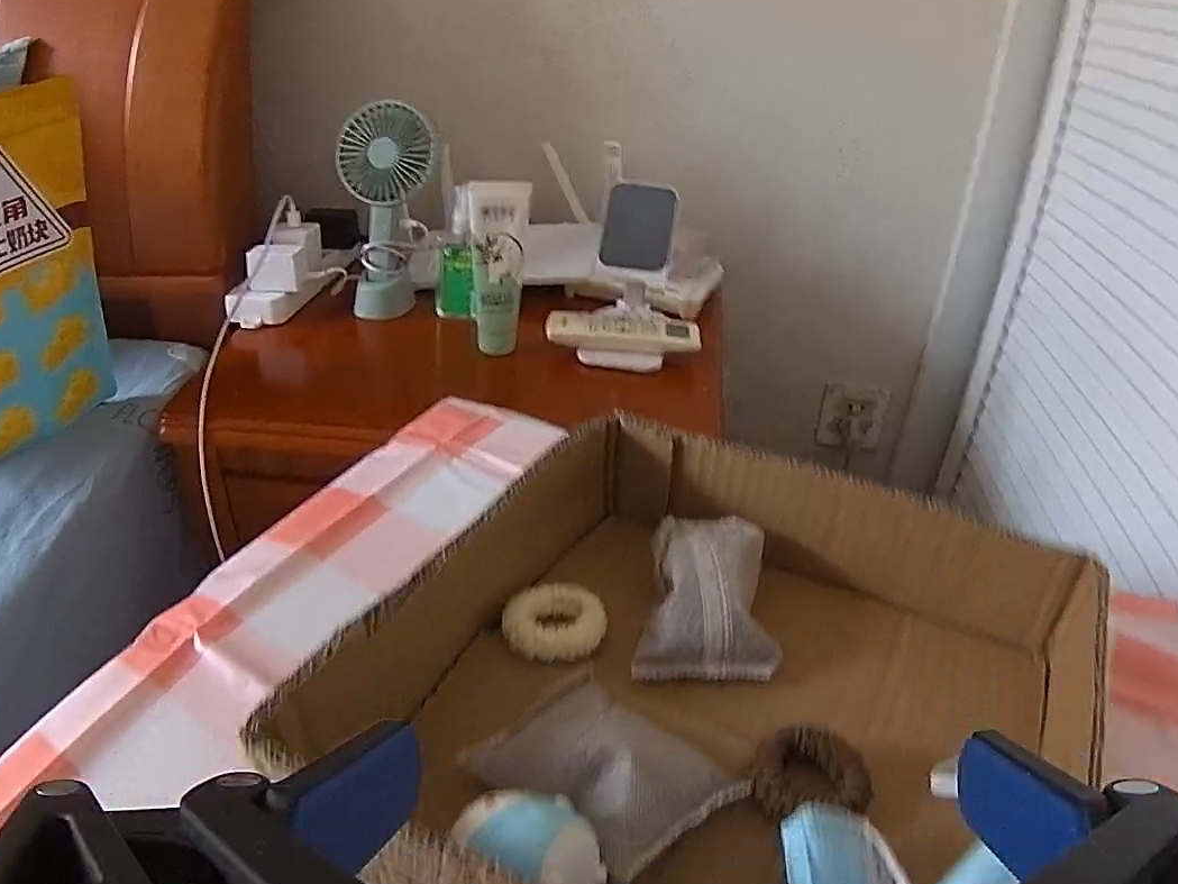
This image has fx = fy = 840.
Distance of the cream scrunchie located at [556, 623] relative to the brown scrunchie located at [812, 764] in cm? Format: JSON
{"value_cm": 12.8}
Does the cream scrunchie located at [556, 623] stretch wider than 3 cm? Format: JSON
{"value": true}
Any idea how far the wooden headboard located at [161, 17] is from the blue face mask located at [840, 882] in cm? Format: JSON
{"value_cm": 90.6}
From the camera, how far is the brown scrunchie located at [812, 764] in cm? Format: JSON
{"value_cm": 30.9}
